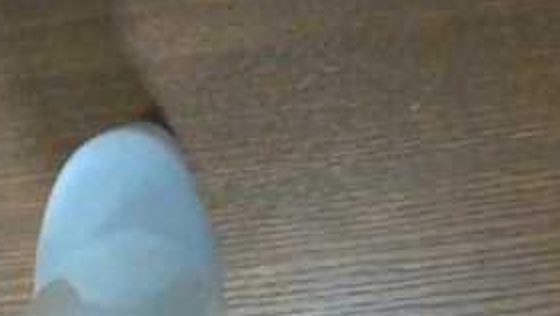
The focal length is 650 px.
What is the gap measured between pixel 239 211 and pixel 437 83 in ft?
0.23

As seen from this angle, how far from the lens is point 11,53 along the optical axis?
7.29 inches

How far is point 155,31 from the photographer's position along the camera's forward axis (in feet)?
0.63

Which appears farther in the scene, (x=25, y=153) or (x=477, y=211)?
(x=477, y=211)

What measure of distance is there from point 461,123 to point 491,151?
0.042 feet

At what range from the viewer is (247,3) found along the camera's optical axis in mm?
195

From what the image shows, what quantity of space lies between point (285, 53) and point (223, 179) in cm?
4.2

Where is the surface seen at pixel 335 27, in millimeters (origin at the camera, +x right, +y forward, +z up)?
(15, 200, 39)

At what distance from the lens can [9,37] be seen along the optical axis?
0.606 ft

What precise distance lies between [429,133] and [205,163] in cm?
6.8

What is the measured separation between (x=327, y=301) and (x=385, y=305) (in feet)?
0.06

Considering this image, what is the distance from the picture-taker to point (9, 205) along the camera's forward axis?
189 millimetres

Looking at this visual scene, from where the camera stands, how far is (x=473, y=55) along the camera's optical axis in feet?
0.68

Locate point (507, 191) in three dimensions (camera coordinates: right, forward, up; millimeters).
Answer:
(68, 214, -10)

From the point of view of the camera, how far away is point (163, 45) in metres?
0.19

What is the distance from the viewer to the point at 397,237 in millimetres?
210

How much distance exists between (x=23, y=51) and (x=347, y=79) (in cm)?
9.8

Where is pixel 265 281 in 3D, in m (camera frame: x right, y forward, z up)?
(-0.005, 0.204, -0.038)

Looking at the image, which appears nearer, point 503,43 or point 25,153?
point 25,153

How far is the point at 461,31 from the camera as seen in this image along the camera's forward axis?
0.21m

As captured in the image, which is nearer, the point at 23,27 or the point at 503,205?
the point at 23,27
